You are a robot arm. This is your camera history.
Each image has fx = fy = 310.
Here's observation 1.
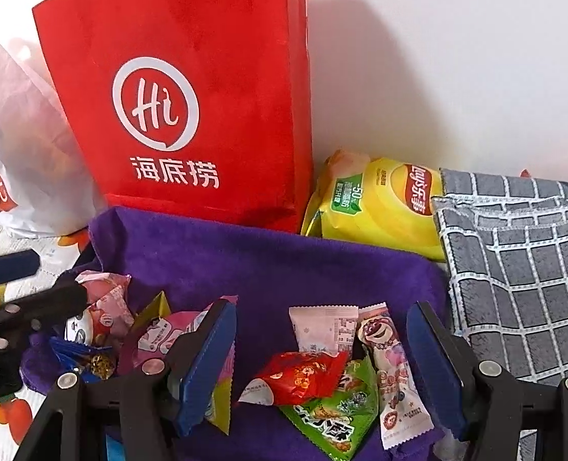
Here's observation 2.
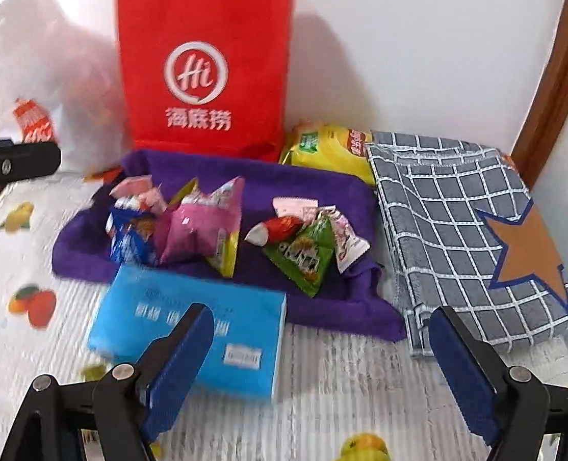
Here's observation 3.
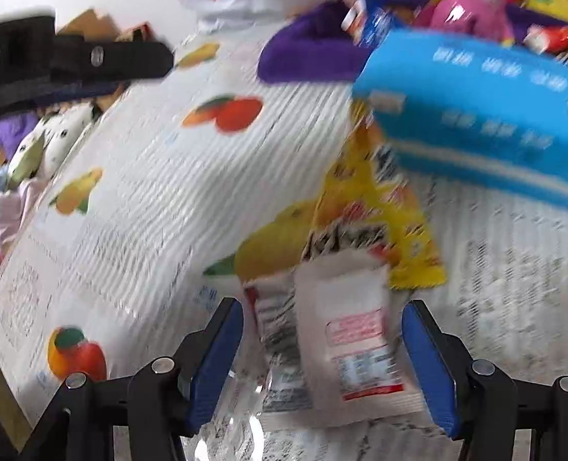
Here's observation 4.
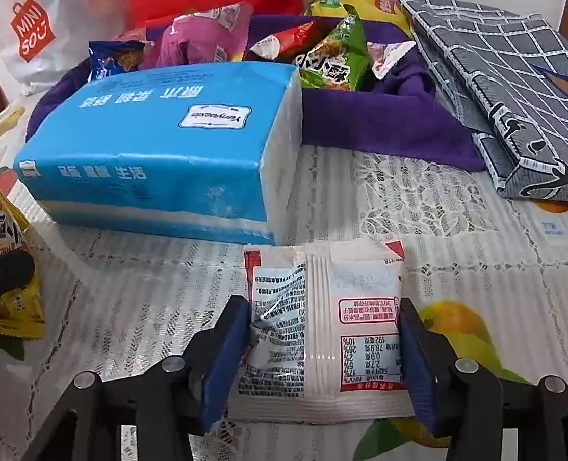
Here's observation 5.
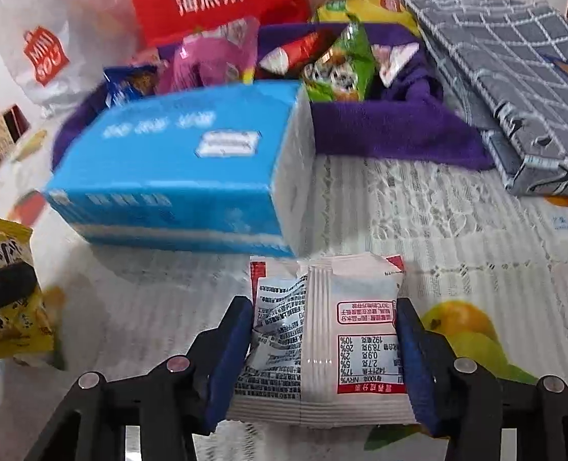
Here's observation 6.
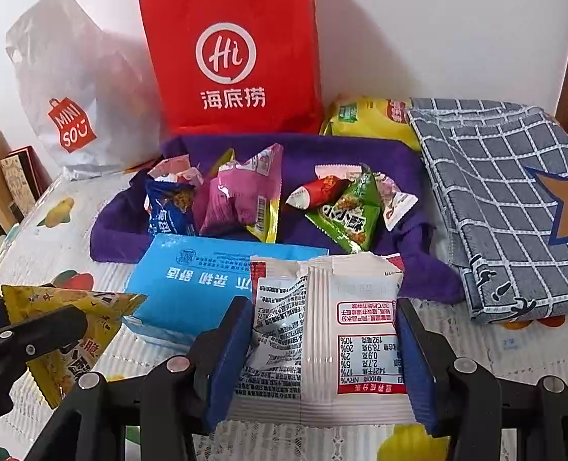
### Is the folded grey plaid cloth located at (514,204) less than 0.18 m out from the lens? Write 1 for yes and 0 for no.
0

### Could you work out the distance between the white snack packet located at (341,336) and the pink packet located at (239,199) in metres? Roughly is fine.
approximately 0.21 m

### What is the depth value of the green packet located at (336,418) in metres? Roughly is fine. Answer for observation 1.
approximately 0.17 m

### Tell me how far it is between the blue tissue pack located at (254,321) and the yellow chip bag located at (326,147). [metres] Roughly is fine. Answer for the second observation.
approximately 0.29 m

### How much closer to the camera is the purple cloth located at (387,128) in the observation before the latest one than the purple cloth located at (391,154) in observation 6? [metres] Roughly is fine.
0.19 m

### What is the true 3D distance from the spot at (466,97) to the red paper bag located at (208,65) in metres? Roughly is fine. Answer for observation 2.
approximately 0.42 m

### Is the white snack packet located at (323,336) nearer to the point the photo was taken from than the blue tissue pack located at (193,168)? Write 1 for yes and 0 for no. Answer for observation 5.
1

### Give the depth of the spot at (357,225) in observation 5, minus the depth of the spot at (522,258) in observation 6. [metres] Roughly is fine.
-0.06 m

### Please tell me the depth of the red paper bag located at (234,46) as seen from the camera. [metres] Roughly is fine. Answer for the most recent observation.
approximately 0.34 m

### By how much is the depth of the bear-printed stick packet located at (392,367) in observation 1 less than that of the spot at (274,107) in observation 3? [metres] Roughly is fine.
0.06 m

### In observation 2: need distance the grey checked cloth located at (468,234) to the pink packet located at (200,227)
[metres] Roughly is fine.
approximately 0.32 m

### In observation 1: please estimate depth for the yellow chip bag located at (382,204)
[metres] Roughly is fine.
approximately 0.28 m

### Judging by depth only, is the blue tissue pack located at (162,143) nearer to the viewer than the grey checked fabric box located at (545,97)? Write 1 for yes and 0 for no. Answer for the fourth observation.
1

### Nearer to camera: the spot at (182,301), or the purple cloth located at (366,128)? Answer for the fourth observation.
the spot at (182,301)

